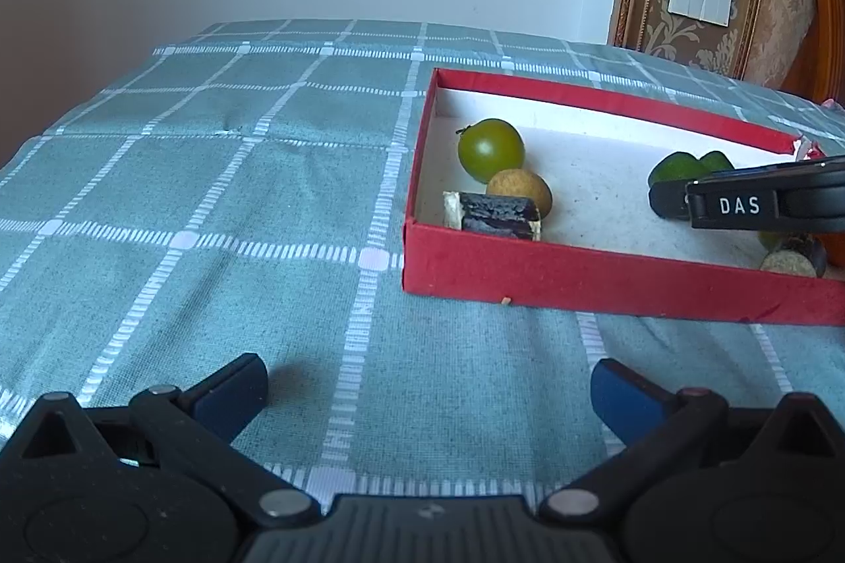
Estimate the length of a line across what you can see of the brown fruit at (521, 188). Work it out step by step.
Real span ≈ 3.0 cm
Edges: (493, 175), (551, 202)
Span in the image = sqrt((551 - 493)^2 + (202 - 175)^2) = 64 px
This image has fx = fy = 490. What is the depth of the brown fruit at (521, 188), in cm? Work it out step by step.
Depth = focal length * real span / span in the image = 490 * 3.0 / 64 = 23.0 cm
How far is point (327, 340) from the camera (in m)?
0.174
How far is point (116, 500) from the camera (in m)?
0.051
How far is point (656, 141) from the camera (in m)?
0.332
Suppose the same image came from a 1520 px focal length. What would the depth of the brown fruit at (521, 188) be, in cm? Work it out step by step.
Depth = focal length * real span / span in the image = 1520 * 3.0 / 64 = 71.2 cm
